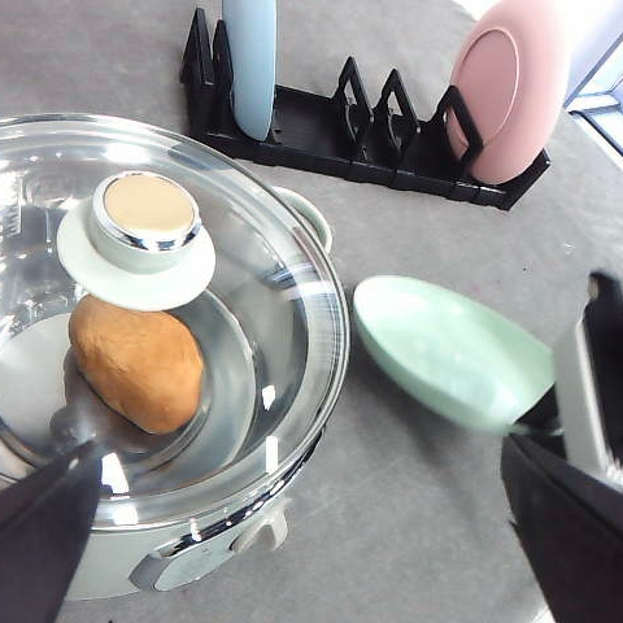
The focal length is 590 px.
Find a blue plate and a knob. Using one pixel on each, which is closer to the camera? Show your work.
Blue plate: at (249, 66), depth ≈ 48.2 cm
Knob: at (146, 214), depth ≈ 25.8 cm
Comparison: 25.8 < 48.2
Closer to the camera: knob
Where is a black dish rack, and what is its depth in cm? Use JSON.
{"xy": [334, 130], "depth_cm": 69.0}
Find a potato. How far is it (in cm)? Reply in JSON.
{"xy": [136, 362], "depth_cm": 32.2}
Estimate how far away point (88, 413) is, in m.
0.366
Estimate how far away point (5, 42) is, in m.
0.578
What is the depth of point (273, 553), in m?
0.392
